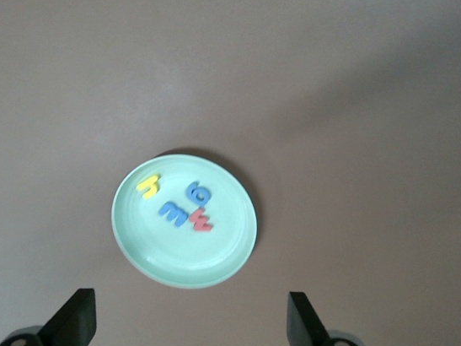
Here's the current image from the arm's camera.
<question>Report the depth value at the green plate at column 178, row 256.
A) 0.277 meters
B) 0.848 meters
C) 1.482 meters
D) 0.485 meters</question>
<answer>D</answer>
<question>Tell me which way, left or right, the TCP should go for the green plate at column 178, row 256.
A) right
B) left</question>
<answer>B</answer>
